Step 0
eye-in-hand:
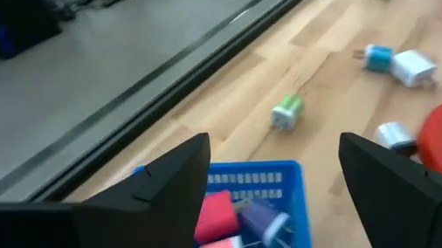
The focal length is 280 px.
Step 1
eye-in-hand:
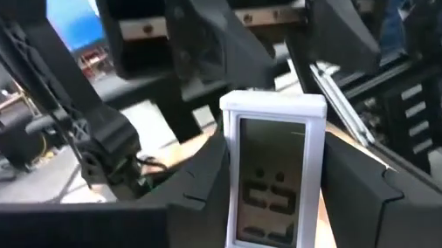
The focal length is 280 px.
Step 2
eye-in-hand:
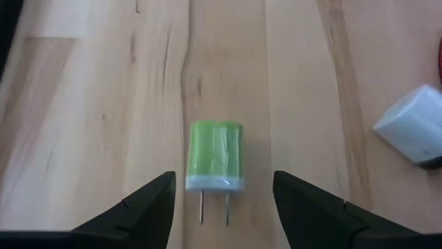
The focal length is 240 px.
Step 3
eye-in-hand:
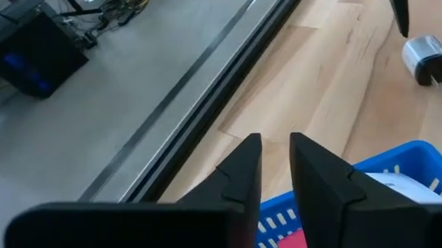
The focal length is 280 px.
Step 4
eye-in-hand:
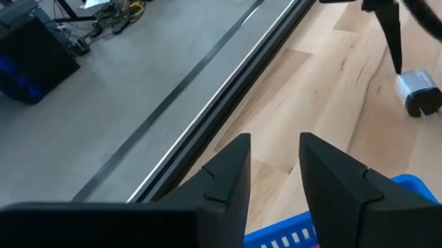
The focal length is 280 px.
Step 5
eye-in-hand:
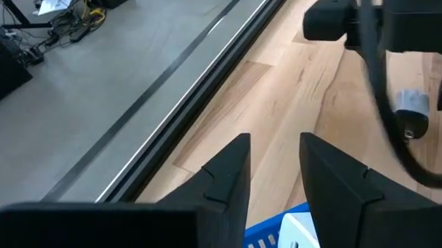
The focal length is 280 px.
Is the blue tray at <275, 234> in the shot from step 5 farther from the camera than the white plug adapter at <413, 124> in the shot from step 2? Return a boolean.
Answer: True
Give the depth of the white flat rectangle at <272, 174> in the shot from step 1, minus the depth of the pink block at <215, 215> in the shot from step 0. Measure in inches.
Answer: -5.9 inches.
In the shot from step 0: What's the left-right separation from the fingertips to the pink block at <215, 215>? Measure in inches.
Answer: Left by 1.7 inches.
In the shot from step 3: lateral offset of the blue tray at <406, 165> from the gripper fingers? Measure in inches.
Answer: Right by 3.0 inches.
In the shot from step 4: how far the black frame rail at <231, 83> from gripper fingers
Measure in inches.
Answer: About 9.0 inches.
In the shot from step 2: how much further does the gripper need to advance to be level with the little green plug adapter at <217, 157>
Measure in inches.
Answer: About 0.3 inches.
